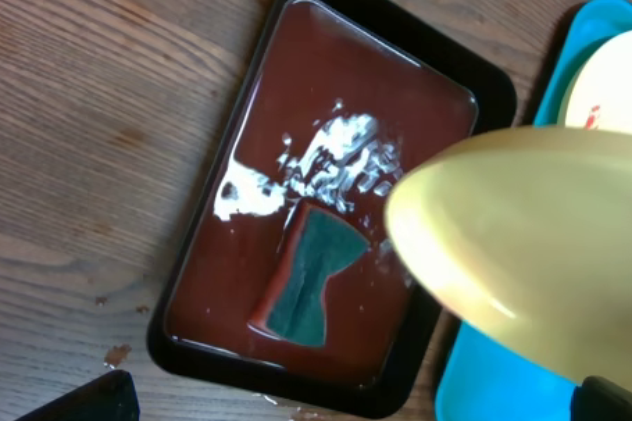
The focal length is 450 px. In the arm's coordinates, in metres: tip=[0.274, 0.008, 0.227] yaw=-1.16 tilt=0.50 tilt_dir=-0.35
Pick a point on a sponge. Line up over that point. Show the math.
Sponge: at (324, 245)
Where the gripper would land: (236, 252)
Error right in the image ≈ 0.062 m
Error up in the image ≈ 0.002 m
Image right, in the arm's axes = (cos(yaw), sin(yaw)) = (cos(-1.16), sin(-1.16)) = (0.399, -0.917)
Image up, in the arm's axes = (-sin(yaw), cos(yaw)) = (0.917, 0.399)
Move = error right × image right + error up × image up = 0.062 × (0.399, -0.917) + 0.002 × (0.917, 0.399) = (0.027, -0.056) m
Target = tip + move = (0.274, 0.008) + (0.027, -0.056) = (0.301, -0.048) m
Distance to move = √(0.027² + (-0.056)²) = 0.062 m
Lined up already (within 0.02 m)? 0.062 ≥ 0.02, so no
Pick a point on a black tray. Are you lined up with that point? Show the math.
Black tray: at (374, 402)
Where the gripper would land: (236, 252)
Error right in the image ≈ 0.099 m
Error up in the image ≈ -0.120 m
Image right, in the arm's axes = (cos(yaw), sin(yaw)) = (cos(-1.16), sin(-1.16)) = (0.399, -0.917)
Image up, in the arm's axes = (-sin(yaw), cos(yaw)) = (0.917, 0.399)
Move = error right × image right + error up × image up = 0.099 × (0.399, -0.917) + (-0.120) × (0.917, 0.399) = (-0.071, -0.139) m
Target = tip + move = (0.274, 0.008) + (-0.071, -0.139) = (0.203, -0.131) m
Distance to move = √((-0.071)² + (-0.139)²) = 0.156 m
Lined up (within 0.02 m)? 0.156 ≥ 0.02, so no
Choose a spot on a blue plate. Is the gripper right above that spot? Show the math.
Blue plate: at (503, 398)
Where the gripper would land: (236, 252)
Error right in the image ≈ 0.236 m
Error up in the image ≈ -0.145 m
Image right, in the arm's axes = (cos(yaw), sin(yaw)) = (cos(-1.16), sin(-1.16)) = (0.399, -0.917)
Image up, in the arm's axes = (-sin(yaw), cos(yaw)) = (0.917, 0.399)
Move = error right × image right + error up × image up = 0.236 × (0.399, -0.917) + (-0.145) × (0.917, 0.399) = (-0.039, -0.274) m
Target = tip + move = (0.274, 0.008) + (-0.039, -0.274) = (0.235, -0.266) m
Distance to move = √((-0.039)² + (-0.274)²) = 0.277 m
Lined up (within 0.02 m)? 0.277 ≥ 0.02, so no
